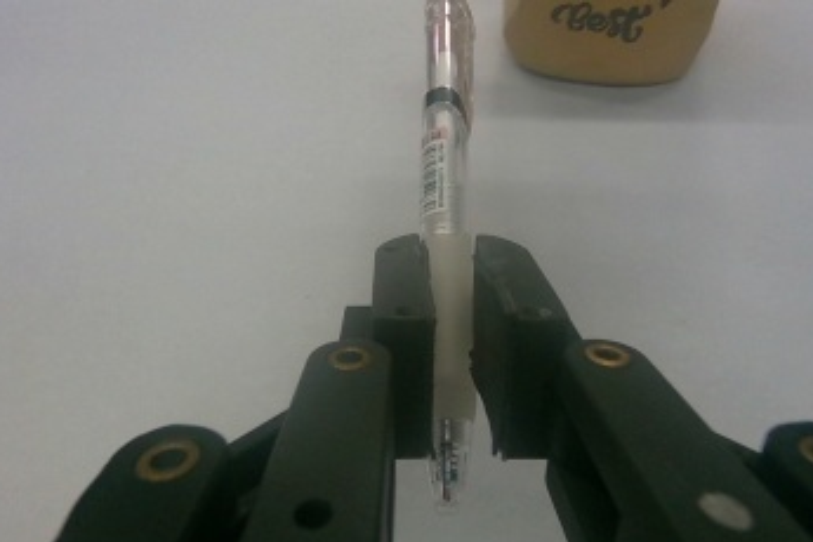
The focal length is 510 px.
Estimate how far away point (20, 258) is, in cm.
21.1
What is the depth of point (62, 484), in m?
0.159
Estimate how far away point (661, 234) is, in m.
0.172
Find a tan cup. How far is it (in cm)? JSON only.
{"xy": [611, 38], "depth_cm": 18.6}
